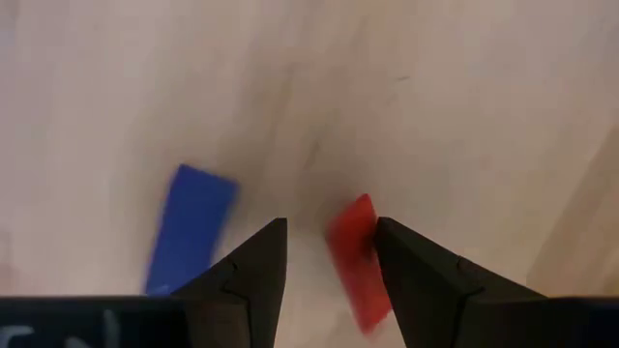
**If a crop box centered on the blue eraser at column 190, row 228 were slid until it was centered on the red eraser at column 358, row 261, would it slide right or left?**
right

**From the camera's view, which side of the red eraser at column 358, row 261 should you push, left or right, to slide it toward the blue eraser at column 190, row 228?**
right

